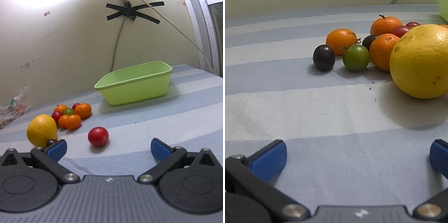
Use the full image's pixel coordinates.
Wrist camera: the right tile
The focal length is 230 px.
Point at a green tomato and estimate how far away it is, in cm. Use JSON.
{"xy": [356, 57], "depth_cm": 22.7}
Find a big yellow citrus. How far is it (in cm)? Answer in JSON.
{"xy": [426, 61], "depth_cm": 16.6}
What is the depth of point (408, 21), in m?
0.38
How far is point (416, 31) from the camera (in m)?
0.18
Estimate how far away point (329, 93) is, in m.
0.21
